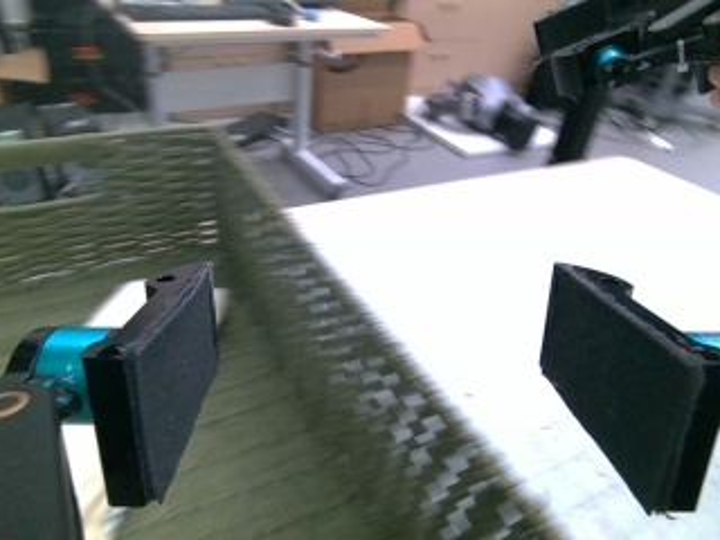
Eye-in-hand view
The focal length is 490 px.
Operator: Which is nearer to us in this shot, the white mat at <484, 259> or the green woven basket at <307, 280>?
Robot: The green woven basket
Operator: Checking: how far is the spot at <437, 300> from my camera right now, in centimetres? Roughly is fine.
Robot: 42 cm
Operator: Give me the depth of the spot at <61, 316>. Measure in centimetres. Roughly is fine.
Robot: 35 cm
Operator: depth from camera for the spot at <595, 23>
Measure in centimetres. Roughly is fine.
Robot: 31 cm
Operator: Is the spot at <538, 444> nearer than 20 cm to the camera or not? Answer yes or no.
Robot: No
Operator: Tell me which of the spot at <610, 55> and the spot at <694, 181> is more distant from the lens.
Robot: The spot at <694, 181>
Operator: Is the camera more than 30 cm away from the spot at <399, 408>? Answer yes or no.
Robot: No
